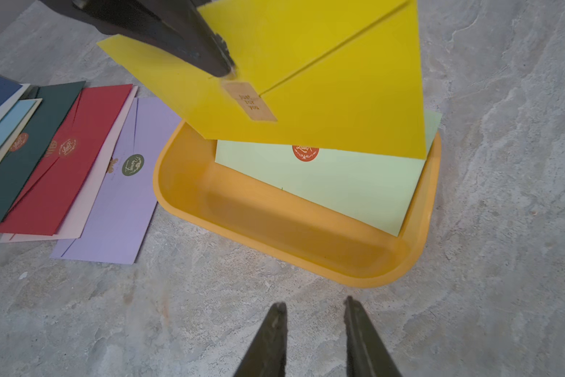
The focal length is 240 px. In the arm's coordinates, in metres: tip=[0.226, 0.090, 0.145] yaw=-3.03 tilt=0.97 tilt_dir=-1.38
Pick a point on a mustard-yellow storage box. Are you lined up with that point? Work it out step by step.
Mustard-yellow storage box: at (278, 254)
Going straight down, the gripper lands at: (333, 314)
Offset right in the image ~ -0.039 m
Offset up in the image ~ 0.039 m
Image right, in the arm's axes = (cos(yaw), sin(yaw)) = (cos(-3.03), sin(-3.03)) = (-0.994, -0.111)
Image up, in the arm's axes = (-sin(yaw), cos(yaw)) = (0.111, -0.994)
Move = offset right * image right + offset up * image up = -0.039 * (-0.994, -0.111) + 0.039 * (0.111, -0.994) = (0.043, -0.034) m
Goal = tip + move = (0.226, 0.090) + (0.043, -0.034) = (0.269, 0.056) m
Distance to move = sqrt(0.043**2 + (-0.034)**2) = 0.055 m
Lined up (within 0.02 m)? 0.055 >= 0.02, so no
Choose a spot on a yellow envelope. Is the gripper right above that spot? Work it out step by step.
Yellow envelope: at (335, 73)
Going straight down, the gripper lands at: (333, 314)
Offset right in the image ~ 0.012 m
Offset up in the image ~ 0.108 m
Image right, in the arm's axes = (cos(yaw), sin(yaw)) = (cos(-3.03), sin(-3.03)) = (-0.994, -0.111)
Image up, in the arm's axes = (-sin(yaw), cos(yaw)) = (0.111, -0.994)
Move = offset right * image right + offset up * image up = 0.012 * (-0.994, -0.111) + 0.108 * (0.111, -0.994) = (0.000, -0.109) m
Goal = tip + move = (0.226, 0.090) + (0.000, -0.109) = (0.226, -0.019) m
Distance to move = sqrt(0.000**2 + (-0.109)**2) = 0.109 m
Lined up (within 0.02 m)? 0.109 >= 0.02, so no
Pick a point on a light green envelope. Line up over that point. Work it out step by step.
Light green envelope: at (335, 187)
Going straight down, the gripper lands at: (333, 314)
Offset right in the image ~ 0.006 m
Offset up in the image ~ 0.106 m
Image right, in the arm's axes = (cos(yaw), sin(yaw)) = (cos(-3.03), sin(-3.03)) = (-0.994, -0.111)
Image up, in the arm's axes = (-sin(yaw), cos(yaw)) = (0.111, -0.994)
Move = offset right * image right + offset up * image up = 0.006 * (-0.994, -0.111) + 0.106 * (0.111, -0.994) = (0.006, -0.106) m
Goal = tip + move = (0.226, 0.090) + (0.006, -0.106) = (0.232, -0.016) m
Distance to move = sqrt(0.006**2 + (-0.106)**2) = 0.106 m
Lined up already (within 0.02 m)? 0.106 >= 0.02, so no
